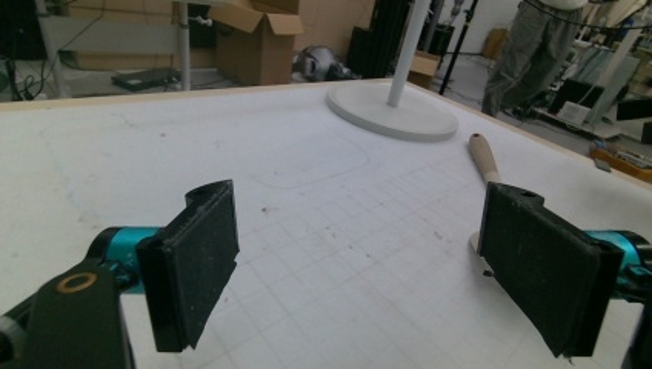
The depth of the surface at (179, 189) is 272 mm.
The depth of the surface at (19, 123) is 312 mm.
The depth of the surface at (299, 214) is 274 mm.
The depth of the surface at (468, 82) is 3601 mm.
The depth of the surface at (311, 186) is 312 mm.
